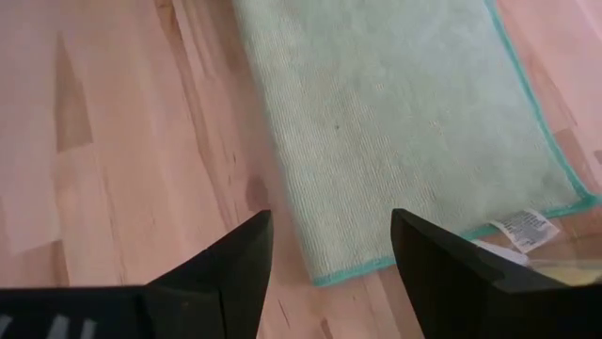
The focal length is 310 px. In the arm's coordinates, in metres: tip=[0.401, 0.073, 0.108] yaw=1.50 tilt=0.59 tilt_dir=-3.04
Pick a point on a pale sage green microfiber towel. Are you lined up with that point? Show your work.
Pale sage green microfiber towel: pixel (410, 131)
Going straight down, the gripper lands at: (337, 232)
Offset right in the picture ≈ 0.057 m
Offset up in the picture ≈ 0.075 m
Picture right, in the arm's axes = (cos(yaw), sin(yaw)) = (cos(1.50), sin(1.50)) = (0.071, 0.997)
Picture up, in the arm's axes = (-sin(yaw), cos(yaw)) = (-0.997, 0.071)
Move = offset right * picture right + offset up * picture up = 0.057 * (0.071, 0.997) + 0.075 * (-0.997, 0.071) = (-0.071, 0.062) m
New position = tip + move = (0.401, 0.073) + (-0.071, 0.062) = (0.330, 0.135) m
Length of the move = sqrt((-0.071)^2 + 0.062^2) = 0.094 m
Lined up (within 0.02 m)? 0.094 >= 0.02, so no
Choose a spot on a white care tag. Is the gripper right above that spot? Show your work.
White care tag: pixel (528, 229)
Going straight down, the gripper lands at: (337, 232)
Offset right in the picture ≈ 0.133 m
Offset up in the picture ≈ 0.002 m
Picture right, in the arm's axes = (cos(yaw), sin(yaw)) = (cos(1.50), sin(1.50)) = (0.071, 0.997)
Picture up, in the arm's axes = (-sin(yaw), cos(yaw)) = (-0.997, 0.071)
Move = offset right * picture right + offset up * picture up = 0.133 * (0.071, 0.997) + 0.002 * (-0.997, 0.071) = (0.007, 0.133) m
New position = tip + move = (0.401, 0.073) + (0.007, 0.133) = (0.408, 0.206) m
Length of the move = sqrt(0.007^2 + 0.133^2) = 0.133 m
Lined up (within 0.02 m)? 0.133 >= 0.02, so no
